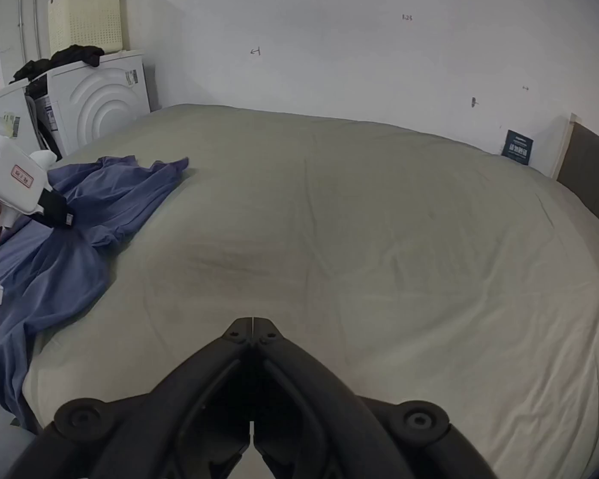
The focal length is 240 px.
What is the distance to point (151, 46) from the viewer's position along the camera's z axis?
86.0 centimetres

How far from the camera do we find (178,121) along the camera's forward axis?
75.6 cm

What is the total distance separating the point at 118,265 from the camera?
0.854ft

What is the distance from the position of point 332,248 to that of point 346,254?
0.020 m

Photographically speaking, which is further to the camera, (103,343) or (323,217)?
(323,217)

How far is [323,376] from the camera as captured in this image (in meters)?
0.069

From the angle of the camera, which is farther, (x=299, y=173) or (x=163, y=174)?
(x=299, y=173)

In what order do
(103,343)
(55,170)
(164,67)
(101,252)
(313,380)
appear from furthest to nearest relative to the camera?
1. (164,67)
2. (55,170)
3. (101,252)
4. (103,343)
5. (313,380)

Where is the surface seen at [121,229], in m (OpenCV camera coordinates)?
(-0.263, -0.010, 0.297)

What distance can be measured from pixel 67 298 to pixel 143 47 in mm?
1438

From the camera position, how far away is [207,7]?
71.0 cm

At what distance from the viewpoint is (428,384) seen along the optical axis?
0.639 feet

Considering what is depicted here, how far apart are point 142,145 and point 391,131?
2.708ft

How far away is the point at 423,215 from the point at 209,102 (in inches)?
44.66

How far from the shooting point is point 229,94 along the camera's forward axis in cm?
99.4

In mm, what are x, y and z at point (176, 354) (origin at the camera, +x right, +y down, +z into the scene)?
(-111, 113, 196)

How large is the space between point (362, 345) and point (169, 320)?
0.645 ft

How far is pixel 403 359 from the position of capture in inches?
8.47

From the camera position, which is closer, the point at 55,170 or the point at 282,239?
the point at 282,239

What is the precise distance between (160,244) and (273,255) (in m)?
0.158

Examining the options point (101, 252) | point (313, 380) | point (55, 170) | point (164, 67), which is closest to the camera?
point (313, 380)

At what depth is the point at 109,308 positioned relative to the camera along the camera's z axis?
8.43 inches

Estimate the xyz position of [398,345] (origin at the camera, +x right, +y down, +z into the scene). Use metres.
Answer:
(0.104, 0.109, 0.226)
